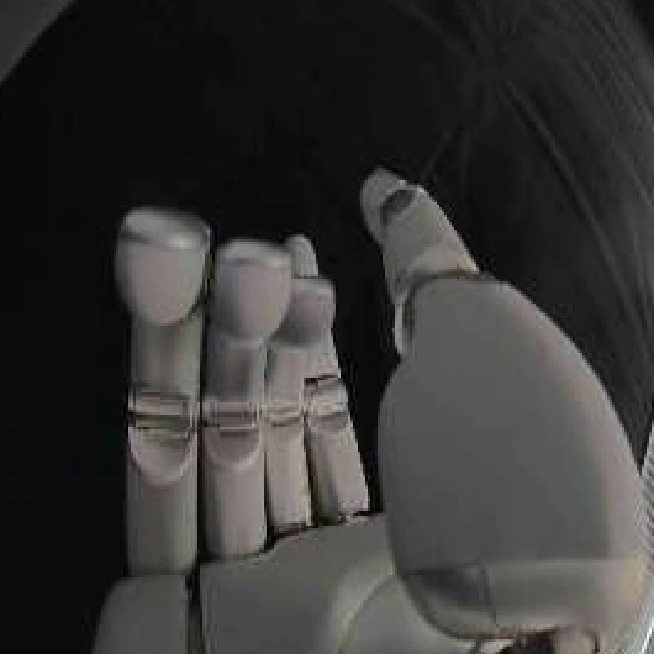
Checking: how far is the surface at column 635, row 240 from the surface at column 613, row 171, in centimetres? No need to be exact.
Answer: 27 cm
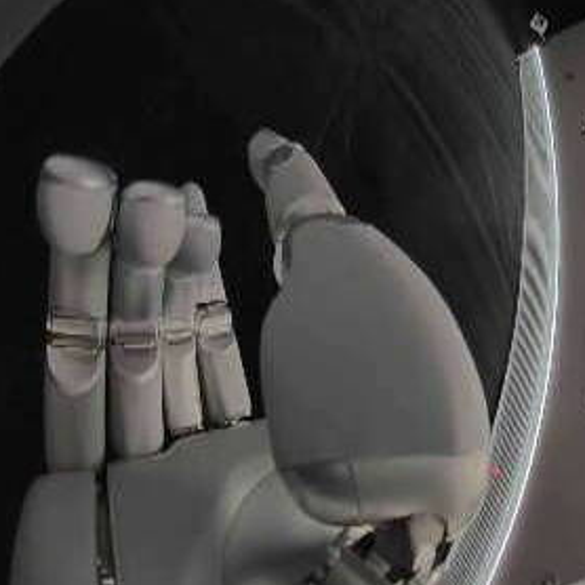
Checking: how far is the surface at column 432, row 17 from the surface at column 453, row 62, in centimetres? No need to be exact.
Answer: 20 cm
